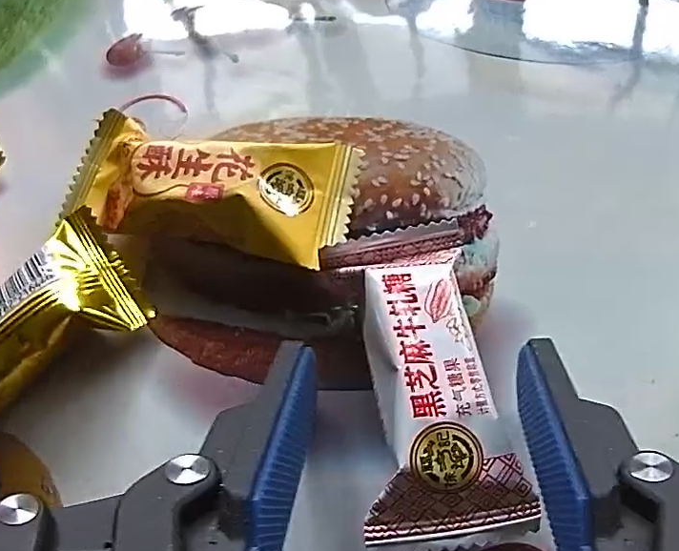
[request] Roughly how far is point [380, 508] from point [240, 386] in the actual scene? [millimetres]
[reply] ~47 mm
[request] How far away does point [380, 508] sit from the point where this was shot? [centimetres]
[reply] Roughly 10.6 cm from the viewpoint.
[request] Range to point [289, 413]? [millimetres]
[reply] 100 mm.
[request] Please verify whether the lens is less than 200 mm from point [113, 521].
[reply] yep
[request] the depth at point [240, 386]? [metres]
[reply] Looks like 0.137 m.
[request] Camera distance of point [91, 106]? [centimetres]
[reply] Around 18.8 cm.
